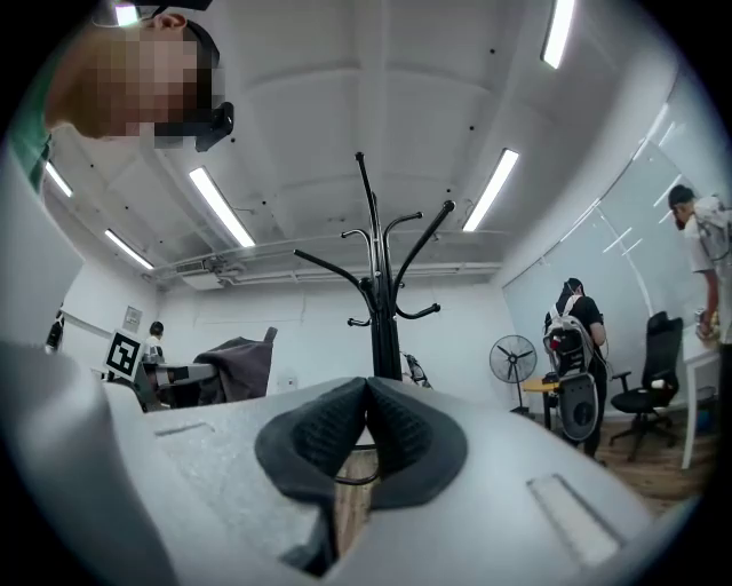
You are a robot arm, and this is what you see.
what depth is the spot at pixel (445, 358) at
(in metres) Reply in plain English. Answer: From the lens, the spot at pixel (445, 358) is about 2.74m away.
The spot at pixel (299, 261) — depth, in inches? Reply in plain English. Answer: Seen from the camera, the spot at pixel (299, 261) lies at a depth of 129in.
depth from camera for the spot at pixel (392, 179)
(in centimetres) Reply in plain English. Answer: The camera is separated from the spot at pixel (392, 179) by 256cm.
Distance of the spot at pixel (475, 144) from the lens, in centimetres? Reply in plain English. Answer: The distance between the lens and the spot at pixel (475, 144) is 189cm.
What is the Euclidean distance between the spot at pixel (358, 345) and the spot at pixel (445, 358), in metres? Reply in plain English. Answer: The actual distance between the spot at pixel (358, 345) and the spot at pixel (445, 358) is close to 1.54m.
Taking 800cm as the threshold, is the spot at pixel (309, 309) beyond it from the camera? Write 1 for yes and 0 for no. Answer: 0
